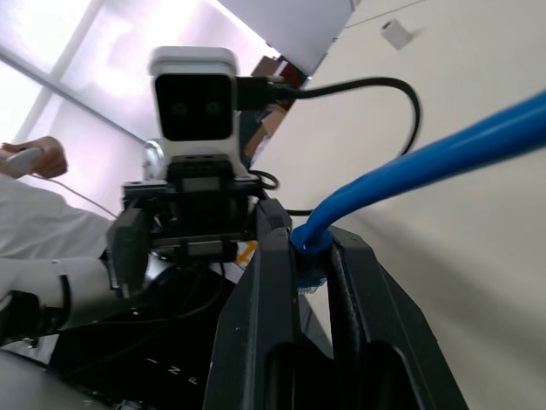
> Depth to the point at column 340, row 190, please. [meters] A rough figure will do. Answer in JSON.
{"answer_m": 0.07}
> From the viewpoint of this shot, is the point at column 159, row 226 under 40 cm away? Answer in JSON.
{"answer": true}
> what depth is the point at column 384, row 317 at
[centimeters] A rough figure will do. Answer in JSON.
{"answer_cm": 6}
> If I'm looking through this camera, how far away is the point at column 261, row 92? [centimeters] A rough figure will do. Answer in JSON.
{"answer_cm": 19}
